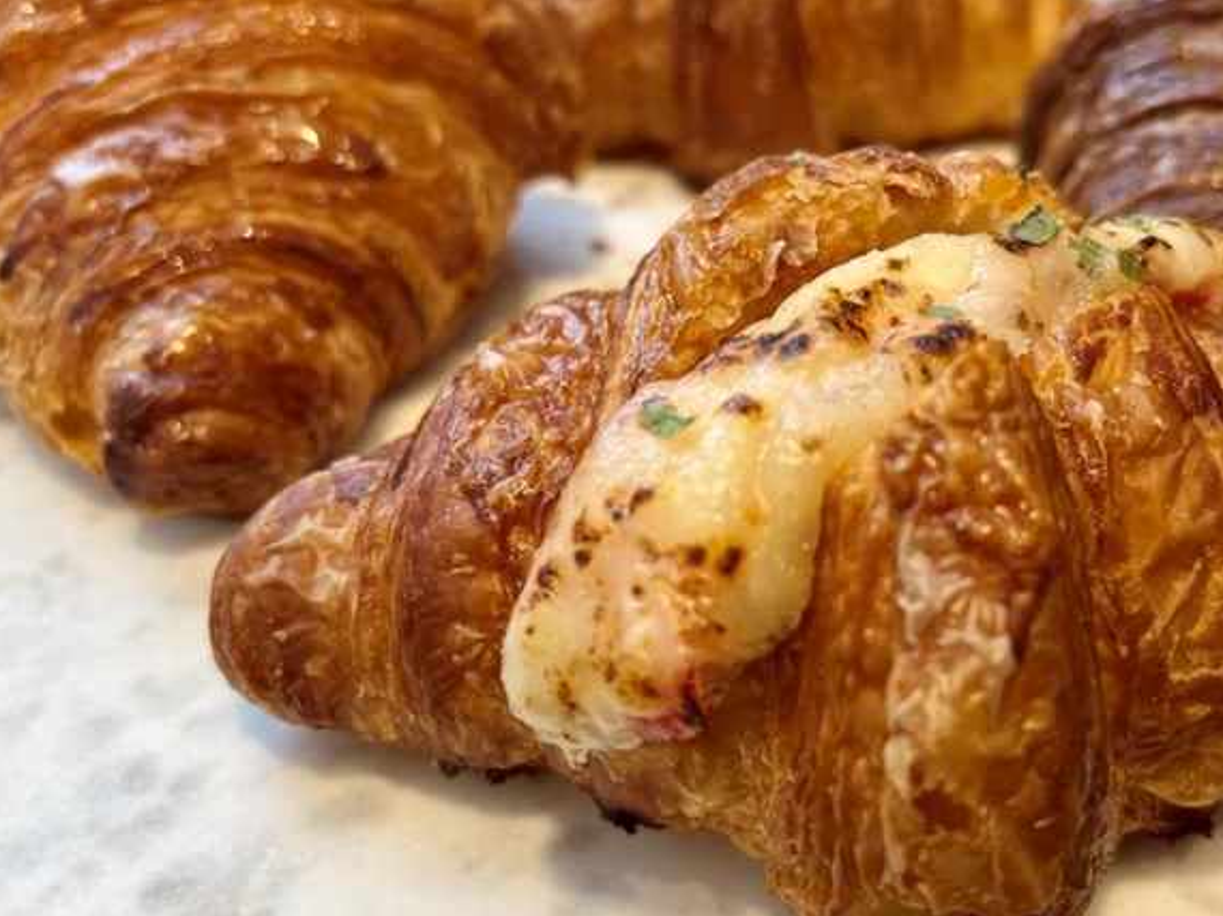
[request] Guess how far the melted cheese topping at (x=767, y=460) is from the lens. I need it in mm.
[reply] 238 mm
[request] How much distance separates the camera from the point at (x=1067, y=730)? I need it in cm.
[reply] 23.3 cm
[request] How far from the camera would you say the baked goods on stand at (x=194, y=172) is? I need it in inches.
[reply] 13.3 in
